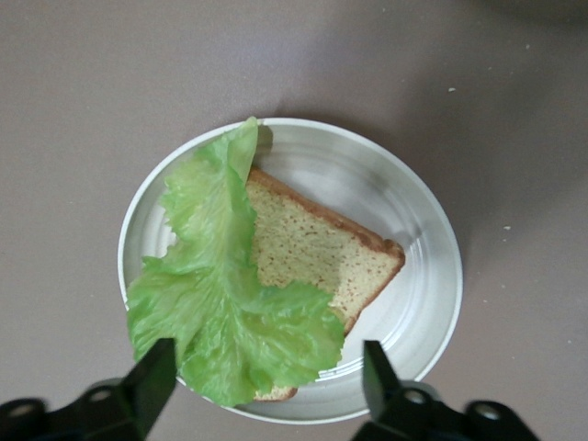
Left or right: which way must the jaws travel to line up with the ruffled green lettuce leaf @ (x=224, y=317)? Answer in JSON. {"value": "left"}
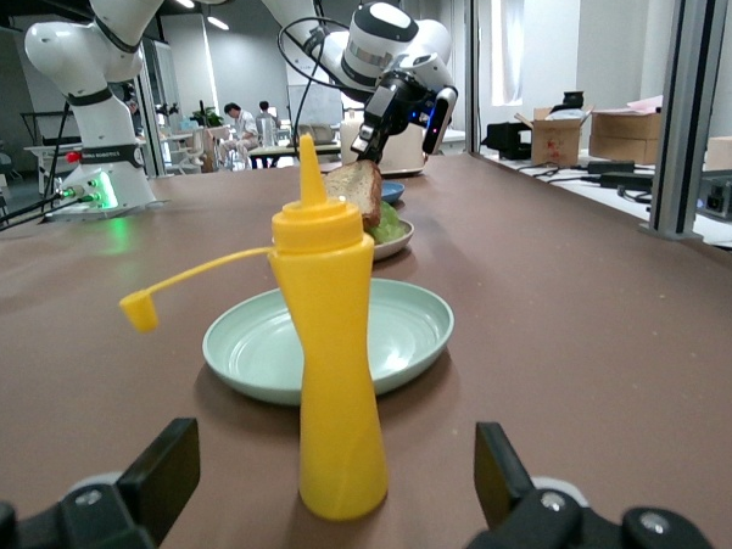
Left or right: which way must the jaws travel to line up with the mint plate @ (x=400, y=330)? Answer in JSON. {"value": "right"}
